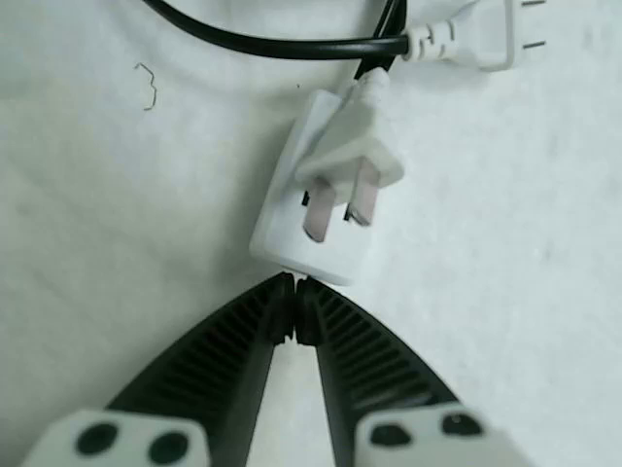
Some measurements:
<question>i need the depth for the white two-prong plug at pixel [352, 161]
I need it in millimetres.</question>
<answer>113 mm</answer>
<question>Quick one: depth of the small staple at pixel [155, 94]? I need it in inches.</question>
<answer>5.3 in</answer>
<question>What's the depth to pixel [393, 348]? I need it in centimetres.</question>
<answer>10.0 cm</answer>
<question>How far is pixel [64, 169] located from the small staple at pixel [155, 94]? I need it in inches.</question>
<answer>1.4 in</answer>
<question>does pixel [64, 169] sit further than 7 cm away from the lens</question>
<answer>yes</answer>
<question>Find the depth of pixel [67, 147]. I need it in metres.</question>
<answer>0.131 m</answer>
